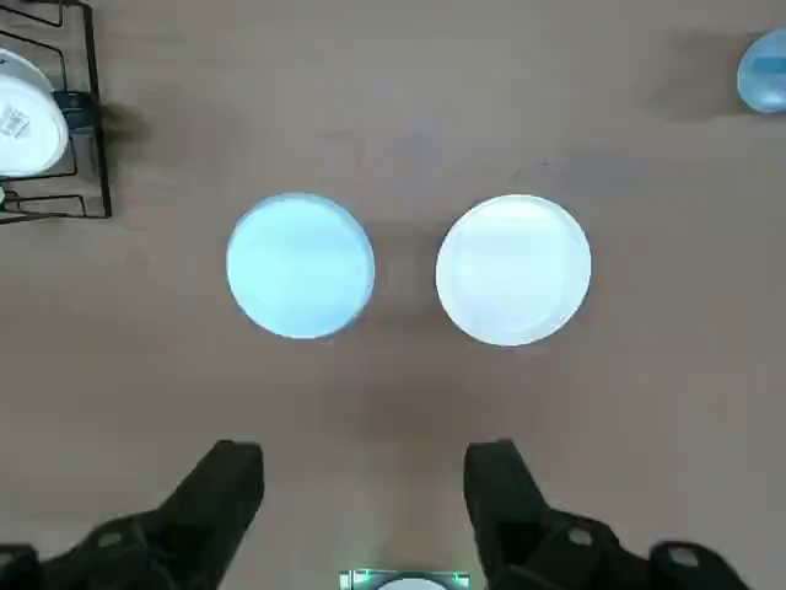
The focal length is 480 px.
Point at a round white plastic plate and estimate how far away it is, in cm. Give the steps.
Position in the image: (513, 263)
Edges: (458, 325), (569, 214)
Span in pixels = √((569 - 458)² + (325 - 214)²) = 157 px
Real span ≈ 18.5 cm
Depth = focal length × real span / span in pixels = 480 × 18.5 / 157 = 56.6 cm
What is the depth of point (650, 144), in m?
0.537
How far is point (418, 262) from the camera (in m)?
0.580
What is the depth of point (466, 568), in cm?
71.8
